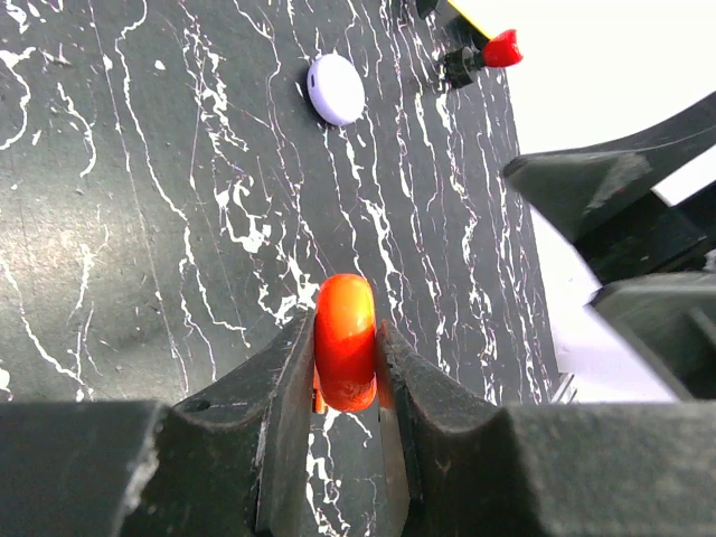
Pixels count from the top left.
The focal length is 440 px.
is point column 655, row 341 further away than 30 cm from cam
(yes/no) No.
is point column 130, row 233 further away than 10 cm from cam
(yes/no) Yes.
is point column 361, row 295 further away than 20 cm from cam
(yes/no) No.
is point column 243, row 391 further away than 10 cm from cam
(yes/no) No.
